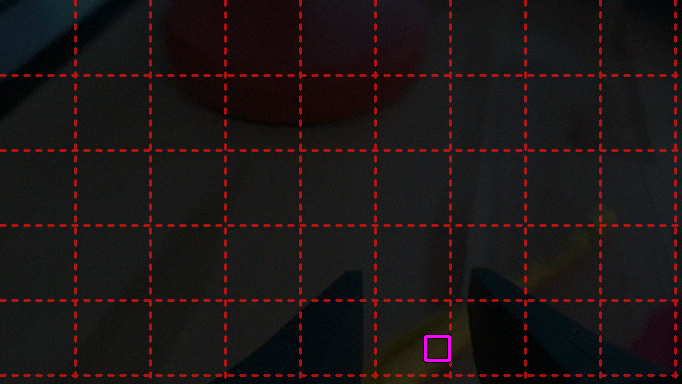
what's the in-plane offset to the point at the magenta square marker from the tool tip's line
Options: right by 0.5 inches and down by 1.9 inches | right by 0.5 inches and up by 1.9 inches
right by 0.5 inches and down by 1.9 inches
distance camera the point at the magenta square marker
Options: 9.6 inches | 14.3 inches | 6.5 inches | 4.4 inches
6.5 inches
